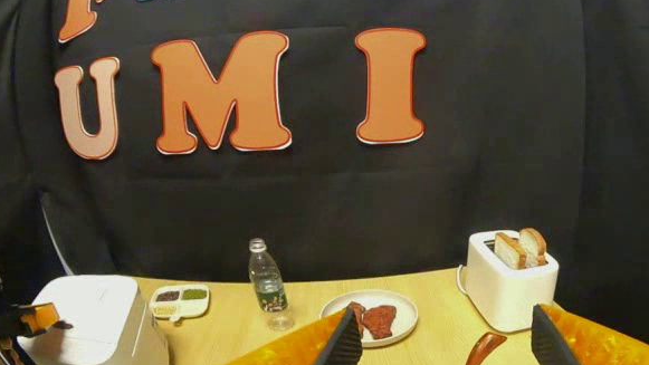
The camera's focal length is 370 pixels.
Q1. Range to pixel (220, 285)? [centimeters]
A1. 92.0

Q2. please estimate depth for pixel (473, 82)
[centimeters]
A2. 77.6

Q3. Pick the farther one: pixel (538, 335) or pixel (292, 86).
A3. pixel (292, 86)

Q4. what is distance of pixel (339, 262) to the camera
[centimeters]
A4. 92.6

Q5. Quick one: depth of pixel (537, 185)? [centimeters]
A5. 83.3

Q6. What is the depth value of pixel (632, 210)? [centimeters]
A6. 62.2

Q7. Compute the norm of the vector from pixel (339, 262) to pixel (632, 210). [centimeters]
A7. 78.1

